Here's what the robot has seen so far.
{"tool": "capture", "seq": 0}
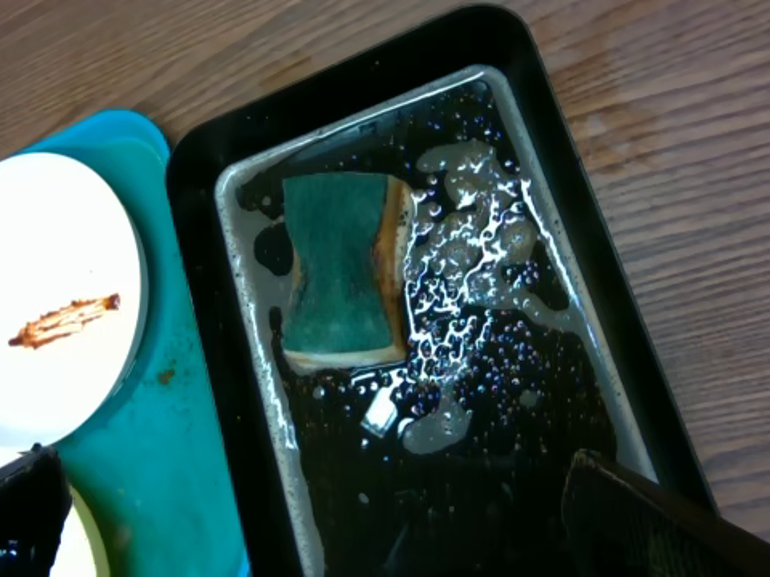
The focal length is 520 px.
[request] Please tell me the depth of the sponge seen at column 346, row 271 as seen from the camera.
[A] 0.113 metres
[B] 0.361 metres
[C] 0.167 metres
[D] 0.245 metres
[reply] [D]
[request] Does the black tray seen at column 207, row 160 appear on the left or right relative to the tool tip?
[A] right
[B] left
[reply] [B]
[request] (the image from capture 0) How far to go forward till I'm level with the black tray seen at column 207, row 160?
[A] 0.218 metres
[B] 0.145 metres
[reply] [A]
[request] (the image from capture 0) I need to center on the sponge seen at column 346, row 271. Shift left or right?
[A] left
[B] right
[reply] [B]
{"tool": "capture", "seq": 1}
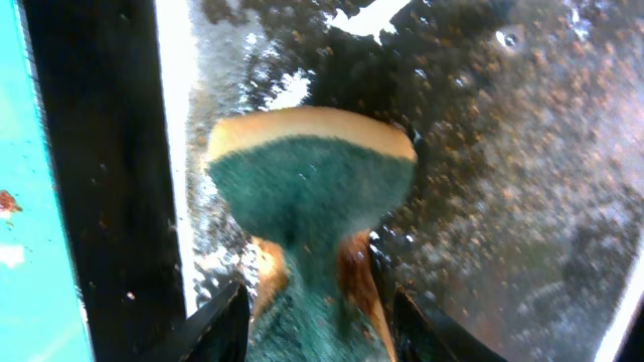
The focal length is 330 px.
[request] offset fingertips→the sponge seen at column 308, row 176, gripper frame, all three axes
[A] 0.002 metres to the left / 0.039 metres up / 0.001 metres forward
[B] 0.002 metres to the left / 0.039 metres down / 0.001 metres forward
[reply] [A]
